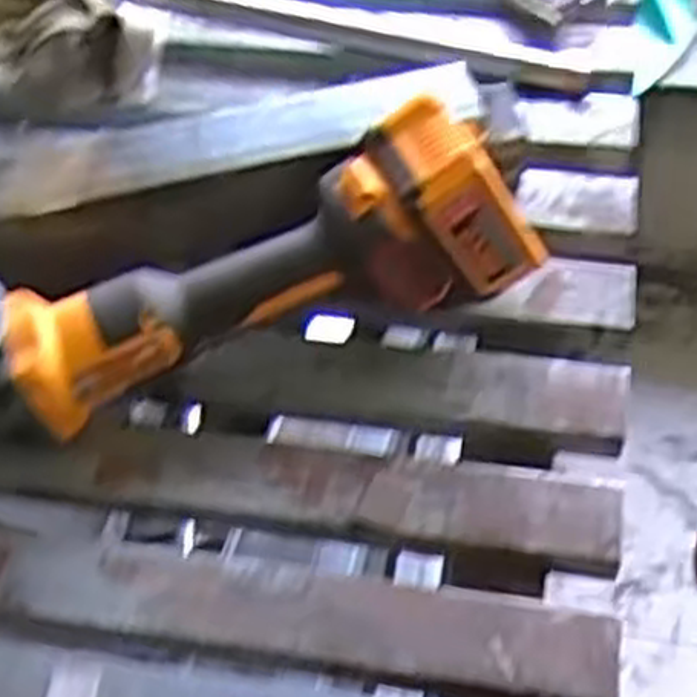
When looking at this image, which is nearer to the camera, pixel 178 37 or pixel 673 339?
pixel 178 37

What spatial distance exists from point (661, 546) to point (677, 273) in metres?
0.461

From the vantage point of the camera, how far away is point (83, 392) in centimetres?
63.1

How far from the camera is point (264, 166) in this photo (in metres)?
0.684

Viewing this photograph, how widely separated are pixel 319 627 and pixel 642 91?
1102mm

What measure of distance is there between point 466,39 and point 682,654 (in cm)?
91.8

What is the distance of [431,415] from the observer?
0.670 m

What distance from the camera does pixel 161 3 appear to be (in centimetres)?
83.8

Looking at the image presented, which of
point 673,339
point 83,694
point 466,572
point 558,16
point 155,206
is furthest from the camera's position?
point 673,339

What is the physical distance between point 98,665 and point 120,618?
3.1 centimetres

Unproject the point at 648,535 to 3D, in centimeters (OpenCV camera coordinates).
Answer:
(39.5, 24.6, 154.8)

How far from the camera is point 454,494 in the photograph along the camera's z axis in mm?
636

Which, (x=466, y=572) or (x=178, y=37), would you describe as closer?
(x=466, y=572)

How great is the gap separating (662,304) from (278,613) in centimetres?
128.1

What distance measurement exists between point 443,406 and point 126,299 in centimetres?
19.0

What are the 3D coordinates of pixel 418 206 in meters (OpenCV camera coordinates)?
(0.038, -0.077, 0.623)

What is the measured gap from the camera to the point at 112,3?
2.714 ft

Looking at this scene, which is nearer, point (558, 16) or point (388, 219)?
point (388, 219)

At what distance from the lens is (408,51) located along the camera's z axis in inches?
32.73

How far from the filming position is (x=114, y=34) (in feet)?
2.648

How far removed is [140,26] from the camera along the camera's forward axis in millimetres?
858

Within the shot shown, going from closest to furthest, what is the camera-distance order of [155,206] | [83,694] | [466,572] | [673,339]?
[83,694] → [466,572] → [155,206] → [673,339]

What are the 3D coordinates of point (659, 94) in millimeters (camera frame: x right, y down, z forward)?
(408, -334, 1529)
